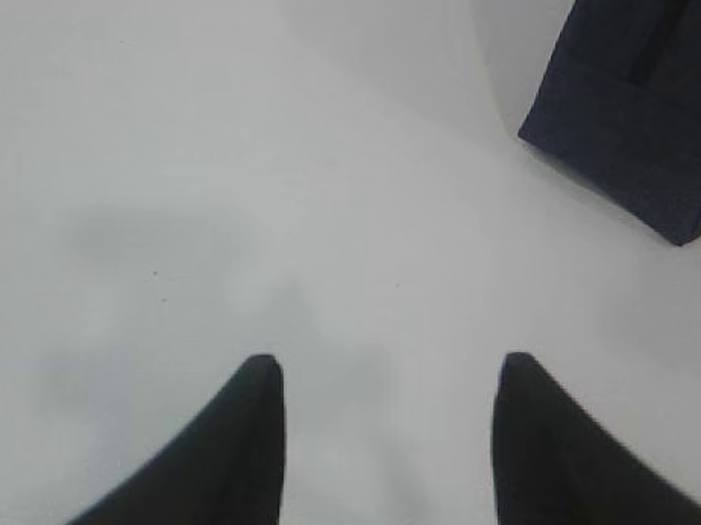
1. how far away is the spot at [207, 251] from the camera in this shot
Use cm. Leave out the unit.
43.4
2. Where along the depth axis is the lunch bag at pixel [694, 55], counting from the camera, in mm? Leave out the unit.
357
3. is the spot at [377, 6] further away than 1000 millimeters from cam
No.
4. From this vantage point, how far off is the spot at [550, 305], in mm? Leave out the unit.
408
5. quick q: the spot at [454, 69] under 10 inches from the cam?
No.
